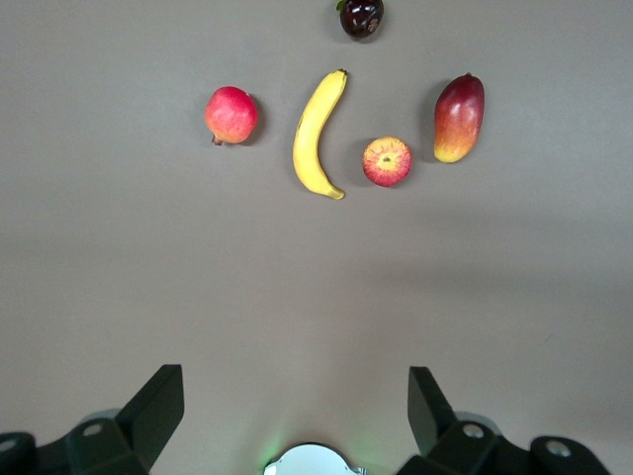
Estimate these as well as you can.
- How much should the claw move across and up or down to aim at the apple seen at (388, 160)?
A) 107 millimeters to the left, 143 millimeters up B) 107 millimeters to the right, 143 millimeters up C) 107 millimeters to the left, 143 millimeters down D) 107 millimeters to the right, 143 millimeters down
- B
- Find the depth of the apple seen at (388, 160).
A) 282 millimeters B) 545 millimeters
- B
